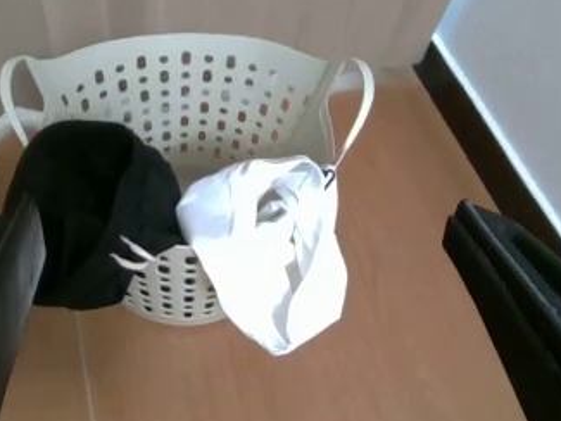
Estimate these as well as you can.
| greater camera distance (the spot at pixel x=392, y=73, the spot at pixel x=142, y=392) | spot at pixel x=392, y=73 |
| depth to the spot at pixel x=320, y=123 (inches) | 32.8 |
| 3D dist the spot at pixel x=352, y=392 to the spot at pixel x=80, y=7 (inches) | 31.0 |
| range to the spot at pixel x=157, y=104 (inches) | 36.5 |
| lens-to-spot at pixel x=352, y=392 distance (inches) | 35.8 |
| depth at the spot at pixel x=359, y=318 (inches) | 39.0 |
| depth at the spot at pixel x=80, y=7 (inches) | 37.1 |
